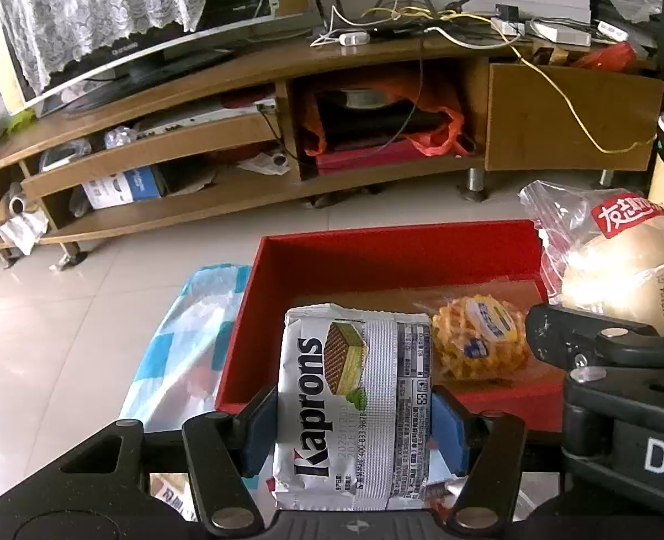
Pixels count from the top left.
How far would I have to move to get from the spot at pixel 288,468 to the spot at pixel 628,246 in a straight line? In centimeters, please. about 13.2 centimeters
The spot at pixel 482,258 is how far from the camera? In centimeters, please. about 37.4 centimeters
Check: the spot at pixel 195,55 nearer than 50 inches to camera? yes
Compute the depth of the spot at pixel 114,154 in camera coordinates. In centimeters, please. about 78.3 centimeters
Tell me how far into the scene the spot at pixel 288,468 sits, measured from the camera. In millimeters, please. about 134 millimeters
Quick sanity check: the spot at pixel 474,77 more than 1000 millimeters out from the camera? no
